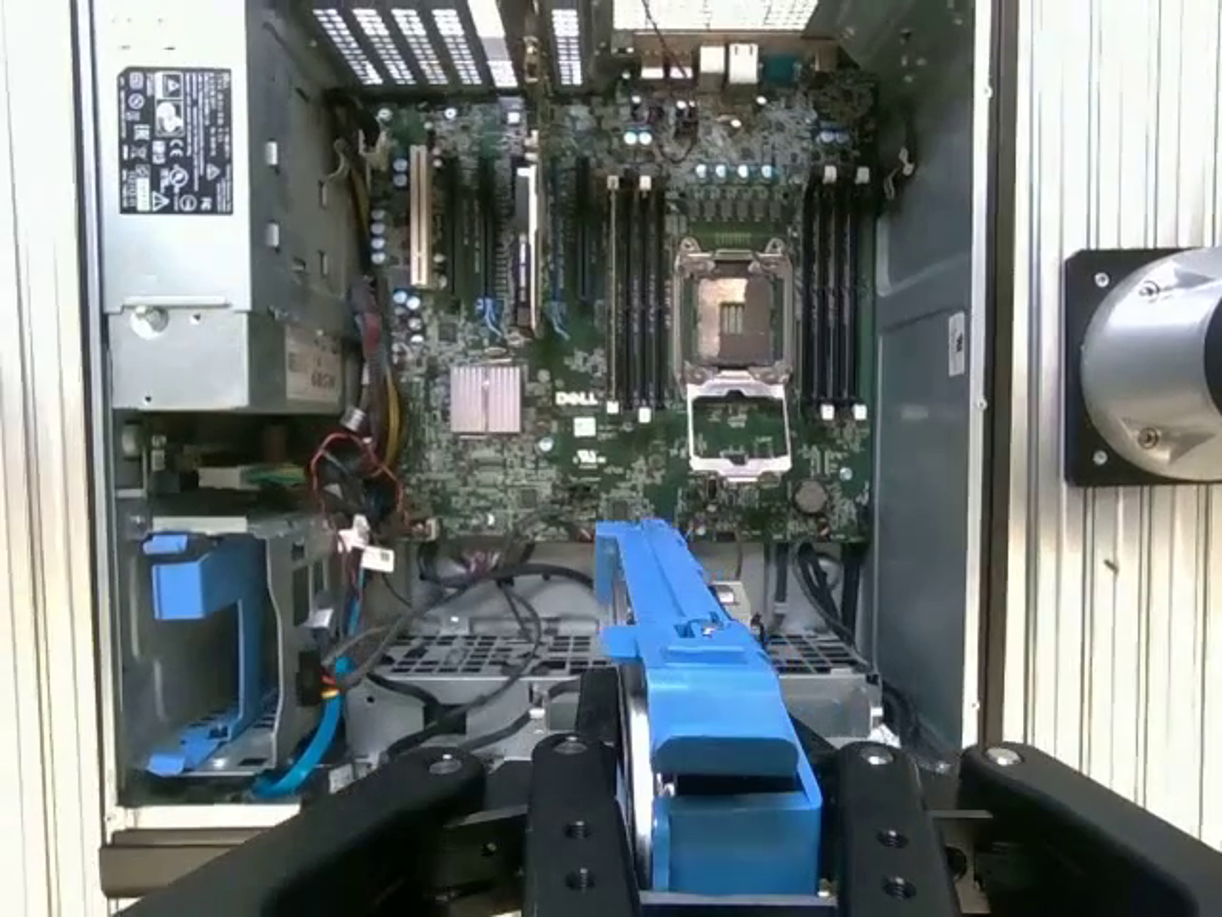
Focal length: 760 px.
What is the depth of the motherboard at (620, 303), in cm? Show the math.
True size ~ 30.9 cm
Opposite edges: (389, 302), (871, 306)
Apparent size = sqrt((871 - 389)**2 + (306 - 302)**2) = 482 px
Depth = focal length * true size / apparent size = 760 * 30.9 / 482 = 48.7 cm
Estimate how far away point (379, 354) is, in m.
0.416
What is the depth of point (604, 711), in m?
0.122
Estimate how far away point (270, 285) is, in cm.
35.7
